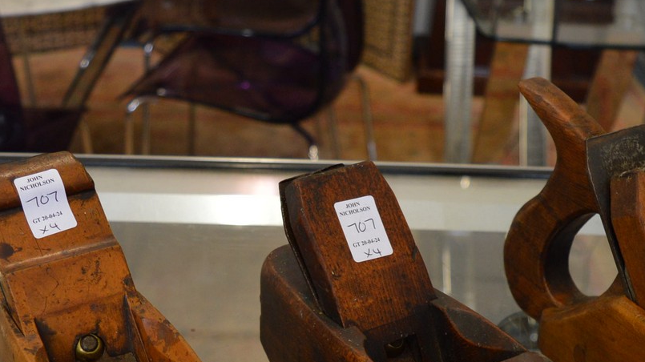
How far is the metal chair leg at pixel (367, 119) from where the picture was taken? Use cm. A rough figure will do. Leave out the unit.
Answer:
190
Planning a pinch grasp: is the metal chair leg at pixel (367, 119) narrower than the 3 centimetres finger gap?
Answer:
yep
